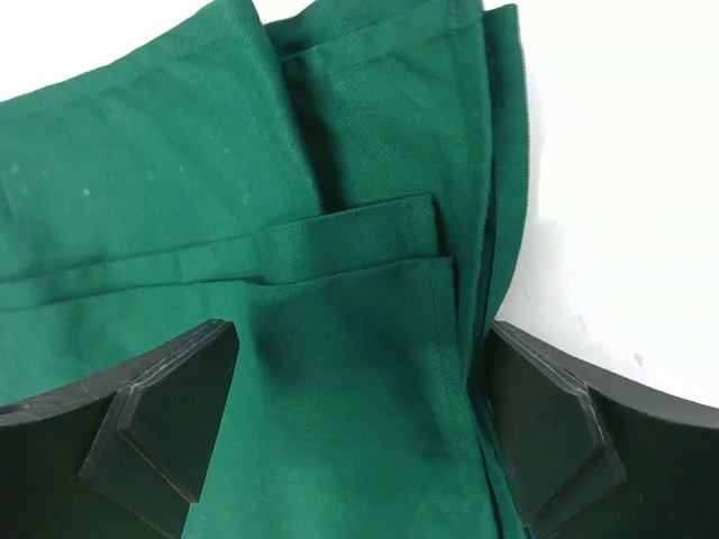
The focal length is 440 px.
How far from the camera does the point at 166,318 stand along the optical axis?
0.557 ft

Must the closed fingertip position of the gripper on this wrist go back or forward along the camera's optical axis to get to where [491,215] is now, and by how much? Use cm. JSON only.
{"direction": "back", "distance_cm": 2.3}

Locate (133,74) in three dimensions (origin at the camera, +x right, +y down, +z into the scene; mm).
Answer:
(-84, -72, 164)

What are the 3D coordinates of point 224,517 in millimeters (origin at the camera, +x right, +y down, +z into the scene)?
(-55, 102, 180)

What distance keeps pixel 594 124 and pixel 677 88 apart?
0.065 ft

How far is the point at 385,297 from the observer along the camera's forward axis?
0.137 meters

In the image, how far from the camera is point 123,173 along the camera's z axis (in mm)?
174

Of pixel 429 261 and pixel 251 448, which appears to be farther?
pixel 251 448

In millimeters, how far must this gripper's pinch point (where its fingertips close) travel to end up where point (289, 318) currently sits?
20

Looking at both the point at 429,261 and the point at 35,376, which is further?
the point at 35,376

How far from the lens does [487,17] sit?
4.70 inches

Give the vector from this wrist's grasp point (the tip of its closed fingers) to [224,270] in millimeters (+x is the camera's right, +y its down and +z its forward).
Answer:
(-45, -18, 10)

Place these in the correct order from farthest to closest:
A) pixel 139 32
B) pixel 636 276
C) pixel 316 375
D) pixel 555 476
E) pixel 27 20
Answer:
pixel 27 20, pixel 139 32, pixel 316 375, pixel 636 276, pixel 555 476

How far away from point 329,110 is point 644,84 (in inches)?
3.42

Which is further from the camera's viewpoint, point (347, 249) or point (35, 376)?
point (35, 376)

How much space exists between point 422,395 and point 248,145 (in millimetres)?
100

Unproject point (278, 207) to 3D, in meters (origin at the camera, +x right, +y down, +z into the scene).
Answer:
(-0.026, -0.020, 0.148)

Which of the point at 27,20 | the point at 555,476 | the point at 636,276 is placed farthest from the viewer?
the point at 27,20

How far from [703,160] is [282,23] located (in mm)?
130

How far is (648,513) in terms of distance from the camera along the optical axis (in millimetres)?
65

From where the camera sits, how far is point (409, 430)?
0.142 m

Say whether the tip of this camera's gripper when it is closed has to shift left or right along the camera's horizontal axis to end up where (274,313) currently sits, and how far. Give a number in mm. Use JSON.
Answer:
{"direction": "left", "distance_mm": 24}

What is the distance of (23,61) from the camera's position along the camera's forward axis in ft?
0.657

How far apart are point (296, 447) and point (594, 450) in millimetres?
104

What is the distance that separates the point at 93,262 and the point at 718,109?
8.61 inches

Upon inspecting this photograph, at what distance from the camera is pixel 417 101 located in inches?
5.07

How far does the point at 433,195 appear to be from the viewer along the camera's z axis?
13.1 centimetres
